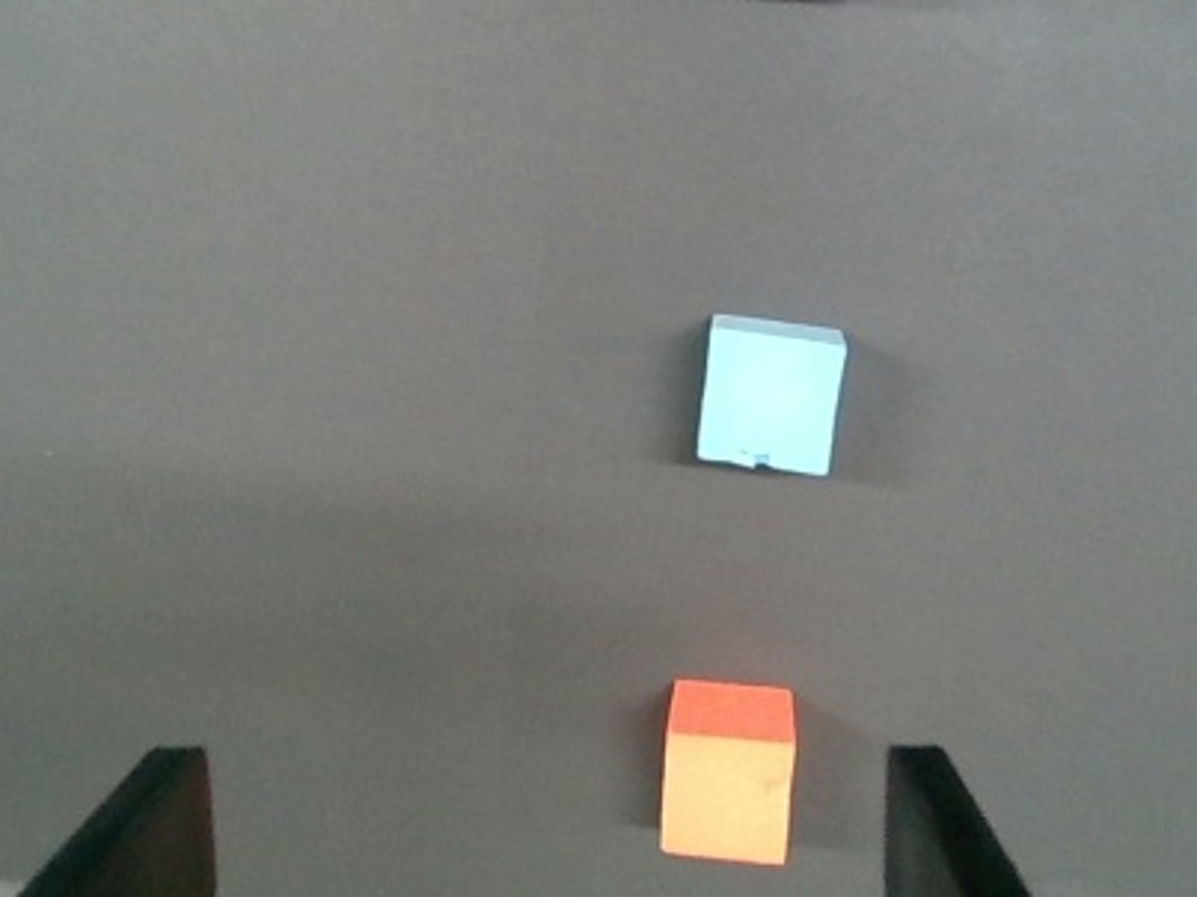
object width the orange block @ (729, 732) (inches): 2
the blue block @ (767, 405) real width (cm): 6
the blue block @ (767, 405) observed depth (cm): 52
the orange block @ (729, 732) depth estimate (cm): 55
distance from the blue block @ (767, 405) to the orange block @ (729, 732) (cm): 16
